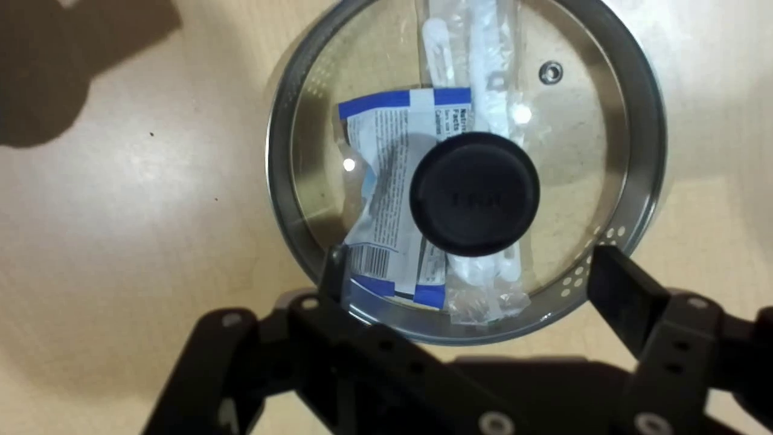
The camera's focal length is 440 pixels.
Would you say the round black knob is wider than 70 mm?
[1] No
[2] Yes

[1]

Between the round black knob and the lid @ (x=406, y=79), which is at greater depth?
[1] the round black knob
[2] the lid

[2]

